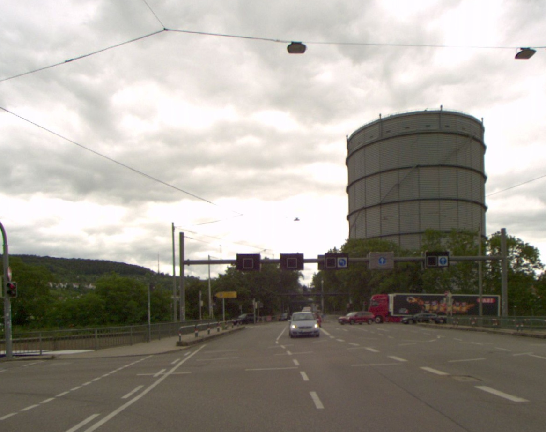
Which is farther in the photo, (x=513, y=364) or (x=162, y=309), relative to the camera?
(x=162, y=309)

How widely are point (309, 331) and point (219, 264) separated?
10629mm

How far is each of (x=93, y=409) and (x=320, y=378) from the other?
17.1 feet

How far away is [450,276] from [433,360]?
162 ft

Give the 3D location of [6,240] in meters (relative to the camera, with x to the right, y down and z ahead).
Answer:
(-10.92, 1.15, 18.73)

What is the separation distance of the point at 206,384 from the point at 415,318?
143ft

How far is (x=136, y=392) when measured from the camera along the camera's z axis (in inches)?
371

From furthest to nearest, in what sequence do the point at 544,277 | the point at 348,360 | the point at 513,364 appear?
the point at 544,277 → the point at 348,360 → the point at 513,364

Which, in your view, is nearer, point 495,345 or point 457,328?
point 495,345

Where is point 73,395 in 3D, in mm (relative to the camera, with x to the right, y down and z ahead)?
(-4558, 4075, 9460)

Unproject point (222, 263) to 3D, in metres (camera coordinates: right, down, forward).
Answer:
(-3.80, 3.72, 33.08)

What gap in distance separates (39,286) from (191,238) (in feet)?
155

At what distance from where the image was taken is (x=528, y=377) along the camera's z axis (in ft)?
30.3

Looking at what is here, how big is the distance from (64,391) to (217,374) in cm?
376

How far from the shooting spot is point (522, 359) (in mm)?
12644

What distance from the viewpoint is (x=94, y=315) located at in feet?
199

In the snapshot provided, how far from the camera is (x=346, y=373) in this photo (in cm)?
1079

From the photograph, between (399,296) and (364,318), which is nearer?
(364,318)

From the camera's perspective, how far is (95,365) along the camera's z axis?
50.5 ft

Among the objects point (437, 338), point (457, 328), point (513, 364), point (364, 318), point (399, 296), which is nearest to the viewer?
point (513, 364)

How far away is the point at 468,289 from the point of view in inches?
2500

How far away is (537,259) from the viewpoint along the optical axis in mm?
59011

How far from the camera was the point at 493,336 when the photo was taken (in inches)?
917
